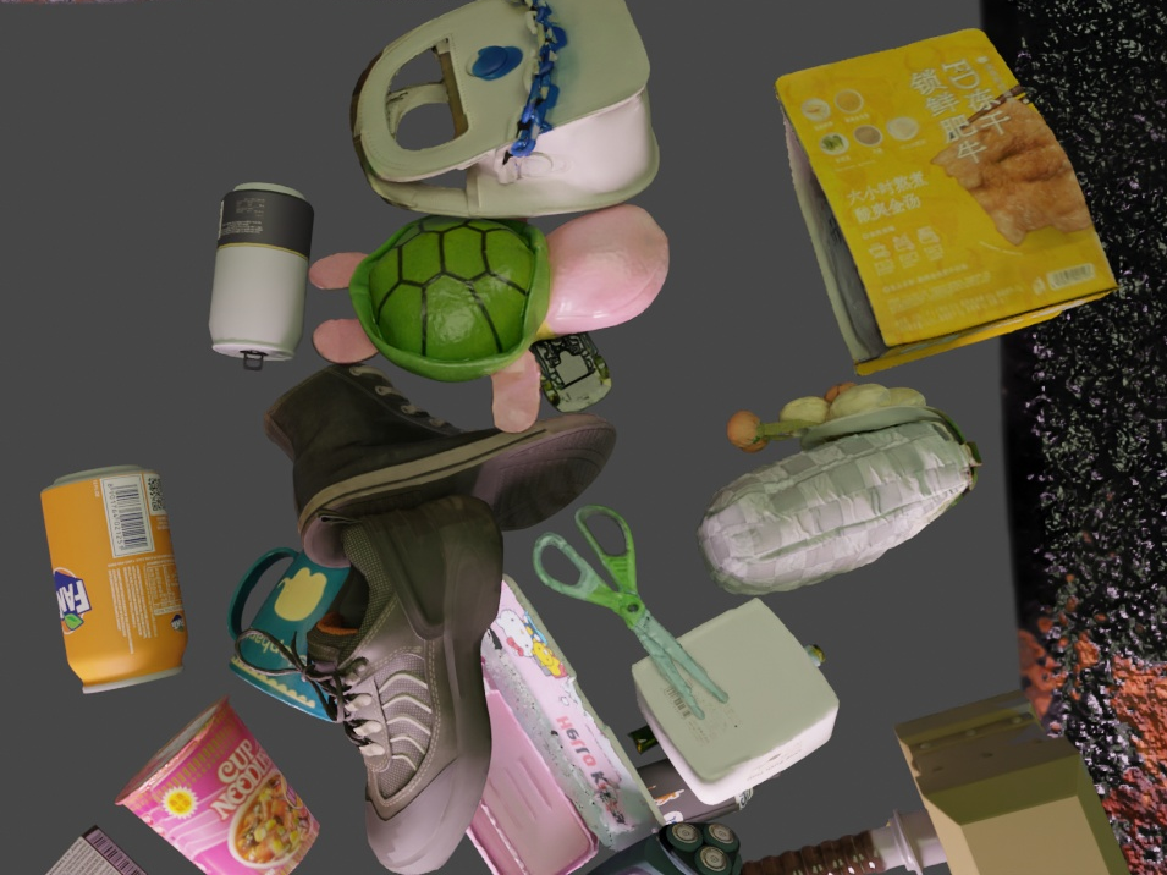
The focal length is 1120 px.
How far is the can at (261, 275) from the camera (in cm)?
78.3
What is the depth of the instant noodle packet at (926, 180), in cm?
78.9
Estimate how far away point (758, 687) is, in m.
0.71
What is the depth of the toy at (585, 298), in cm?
73.7
